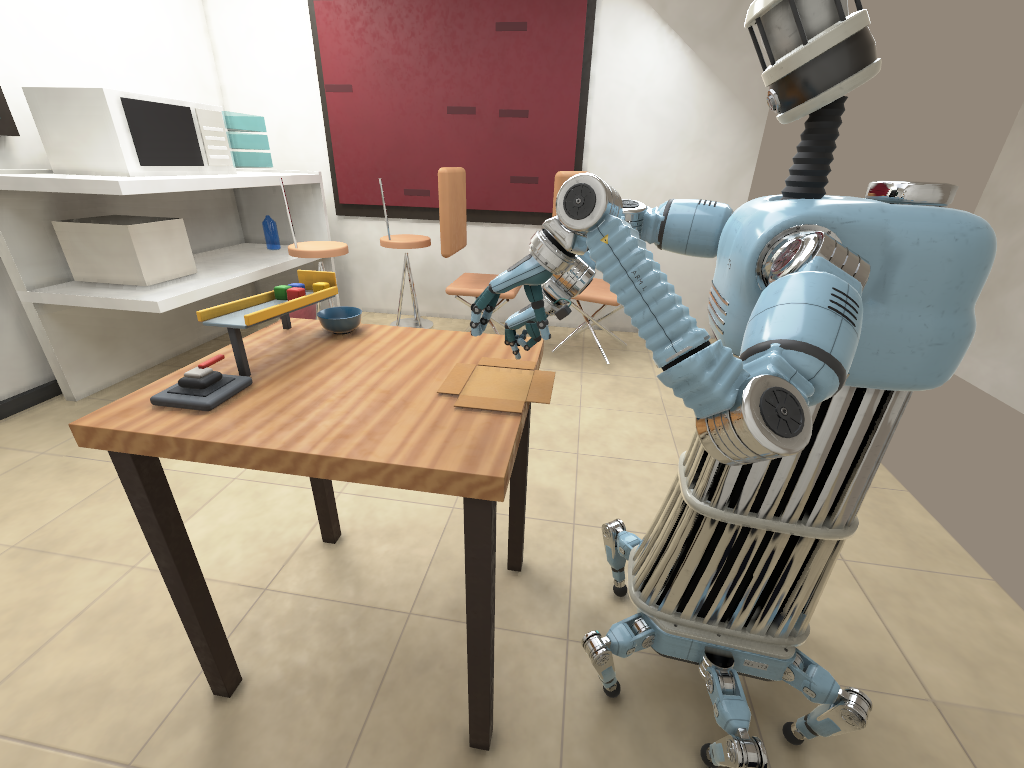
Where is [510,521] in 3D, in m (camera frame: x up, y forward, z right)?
(-0.456, 1.506, -0.005)

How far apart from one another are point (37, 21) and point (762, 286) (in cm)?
382.8

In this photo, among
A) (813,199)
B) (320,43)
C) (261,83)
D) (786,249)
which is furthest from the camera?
(261,83)

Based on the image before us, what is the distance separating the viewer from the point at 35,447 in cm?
218.8

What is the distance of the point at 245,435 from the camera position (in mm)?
800

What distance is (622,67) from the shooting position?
10.346ft

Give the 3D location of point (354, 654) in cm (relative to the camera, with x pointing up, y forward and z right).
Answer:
(-78.5, 131.7, -45.7)

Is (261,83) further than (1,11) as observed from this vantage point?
Yes

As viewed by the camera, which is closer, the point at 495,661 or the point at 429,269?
the point at 495,661

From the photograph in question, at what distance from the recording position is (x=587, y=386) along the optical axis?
9.703ft

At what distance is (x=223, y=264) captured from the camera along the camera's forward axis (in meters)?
3.00

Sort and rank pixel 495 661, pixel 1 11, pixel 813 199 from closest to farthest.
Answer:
pixel 813 199, pixel 495 661, pixel 1 11

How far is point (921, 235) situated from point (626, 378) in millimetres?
2435

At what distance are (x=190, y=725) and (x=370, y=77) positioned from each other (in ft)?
12.71

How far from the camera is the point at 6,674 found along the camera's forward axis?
1.24 meters

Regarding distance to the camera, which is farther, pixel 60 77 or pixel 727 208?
pixel 60 77

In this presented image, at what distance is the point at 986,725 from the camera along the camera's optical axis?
1193 mm

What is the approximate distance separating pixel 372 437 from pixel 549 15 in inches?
136.24

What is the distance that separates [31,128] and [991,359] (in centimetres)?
593.3

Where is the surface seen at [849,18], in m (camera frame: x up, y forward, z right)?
(0.517, 0.642, 0.477)

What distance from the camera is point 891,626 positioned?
144.6cm

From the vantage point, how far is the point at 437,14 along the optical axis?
315.5cm

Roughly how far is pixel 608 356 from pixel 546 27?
2299mm
